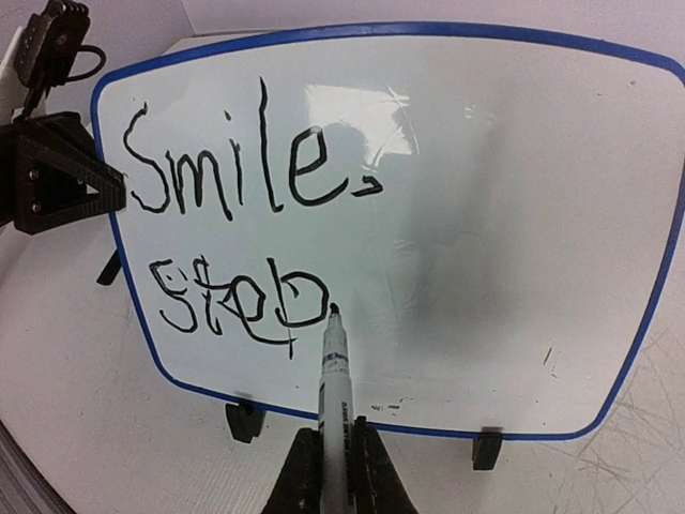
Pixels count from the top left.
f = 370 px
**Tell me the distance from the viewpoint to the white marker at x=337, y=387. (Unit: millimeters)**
~104 mm

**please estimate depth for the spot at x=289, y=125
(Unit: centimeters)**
~14.6 cm

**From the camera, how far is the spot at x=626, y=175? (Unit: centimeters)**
~11.8 cm

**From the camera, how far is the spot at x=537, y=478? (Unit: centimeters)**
~19.0 cm

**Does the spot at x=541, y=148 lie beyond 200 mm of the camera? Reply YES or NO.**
NO

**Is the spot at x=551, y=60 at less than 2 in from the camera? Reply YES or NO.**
NO

